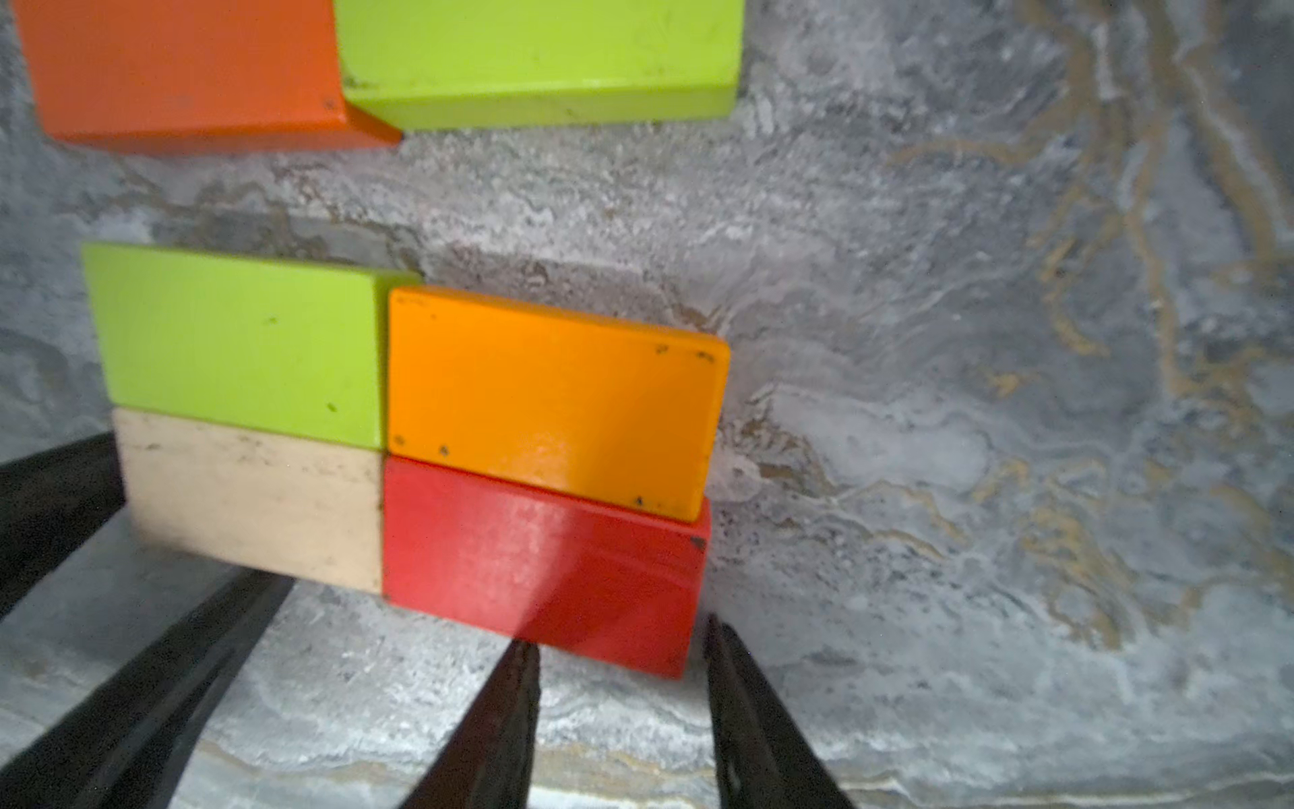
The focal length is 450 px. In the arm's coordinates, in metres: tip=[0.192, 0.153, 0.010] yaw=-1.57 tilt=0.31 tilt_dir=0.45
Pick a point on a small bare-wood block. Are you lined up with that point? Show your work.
Small bare-wood block: pixel (267, 501)
Going straight down, the gripper lands at: (632, 639)
Gap right in the image ~ -0.070 m
Gap up in the image ~ 0.031 m
Image right, in the arm's axes = (cos(yaw), sin(yaw)) = (cos(-1.57), sin(-1.57)) = (0.001, -1.000)
Image up, in the arm's axes = (-sin(yaw), cos(yaw)) = (1.000, 0.001)
Move = gap right * image right + gap up * image up = -0.070 * (0.001, -1.000) + 0.031 * (1.000, 0.001) = (0.031, 0.070) m
Target = tip + move = (0.192, 0.153) + (0.031, 0.070) = (0.223, 0.223) m
Distance to move = sqrt(0.031**2 + 0.070**2) = 0.077 m
Lined up (within 0.02 m)? 0.077 >= 0.02, so no
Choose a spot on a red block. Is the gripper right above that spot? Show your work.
Red block: pixel (563, 571)
Going straight down, the gripper lands at: (632, 639)
Gap right in the image ~ -0.011 m
Gap up in the image ~ 0.024 m
Image right, in the arm's axes = (cos(yaw), sin(yaw)) = (cos(-1.57), sin(-1.57)) = (0.001, -1.000)
Image up, in the arm's axes = (-sin(yaw), cos(yaw)) = (1.000, 0.001)
Move = gap right * image right + gap up * image up = -0.011 * (0.001, -1.000) + 0.024 * (1.000, 0.001) = (0.024, 0.011) m
Target = tip + move = (0.192, 0.153) + (0.024, 0.011) = (0.216, 0.164) m
Distance to move = sqrt(0.024**2 + 0.011**2) = 0.026 m
Lined up (within 0.02 m)? 0.026 >= 0.02, so no
